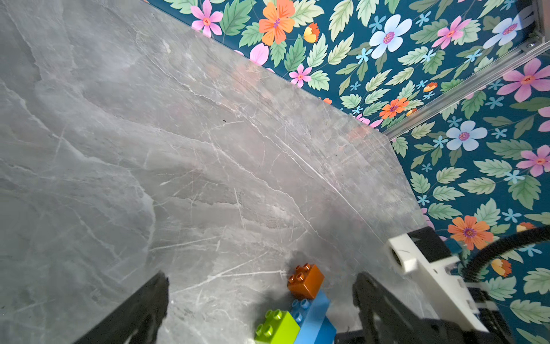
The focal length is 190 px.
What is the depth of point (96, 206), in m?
0.17
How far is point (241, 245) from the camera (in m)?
0.23
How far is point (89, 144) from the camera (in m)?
0.18
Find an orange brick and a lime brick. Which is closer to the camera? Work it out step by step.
Orange brick: at (306, 280), depth ≈ 21.6 cm
Lime brick: at (276, 327), depth ≈ 18.1 cm
Compare the depths: 18.1 < 21.6
Closer: lime brick
